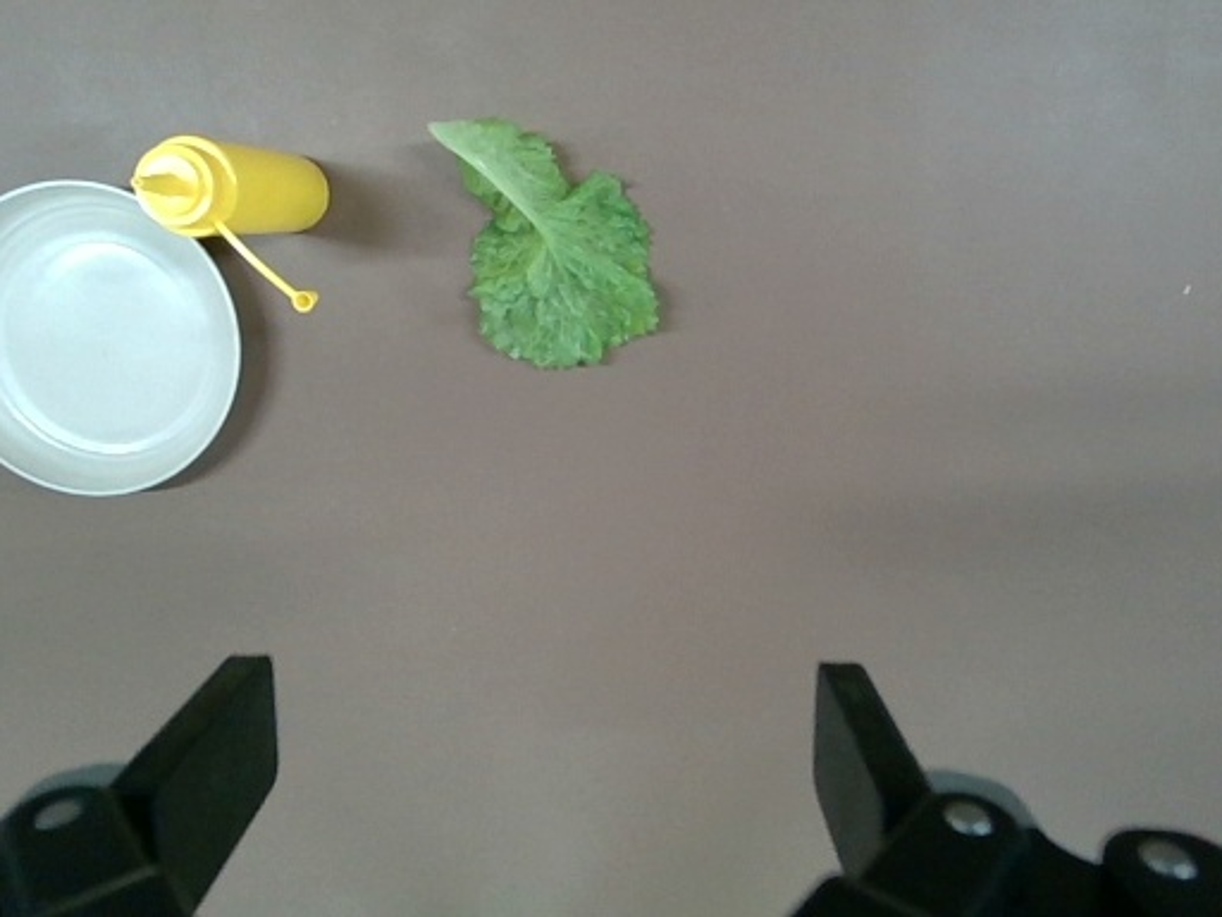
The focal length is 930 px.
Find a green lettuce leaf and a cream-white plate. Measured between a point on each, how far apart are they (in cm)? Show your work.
Green lettuce leaf: at (564, 290), depth ~ 56.2 cm
Cream-white plate: at (87, 345), depth ~ 58.8 cm
Offset across the image ~ 30.9 cm
Depth offset = 58.8 - 56.2 = 2.6 cm
Distance = sqrt(offset across the image**2 + depth offset**2) = sqrt(30.9**2 + 2.6**2) = 31.0 cm
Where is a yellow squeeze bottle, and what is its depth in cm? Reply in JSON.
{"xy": [204, 187], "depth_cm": 43.0}
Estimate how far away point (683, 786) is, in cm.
62.6
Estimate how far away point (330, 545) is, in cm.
61.0
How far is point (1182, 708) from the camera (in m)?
0.603
